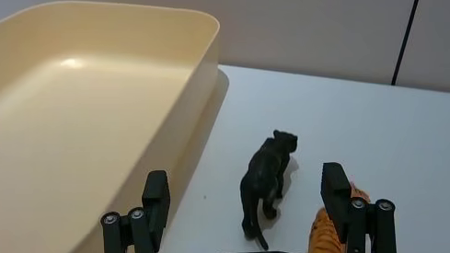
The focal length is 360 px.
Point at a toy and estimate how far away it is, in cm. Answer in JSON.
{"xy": [262, 181], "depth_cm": 25.3}
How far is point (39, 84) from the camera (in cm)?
43.5
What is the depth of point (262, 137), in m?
0.36
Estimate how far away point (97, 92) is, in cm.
42.0
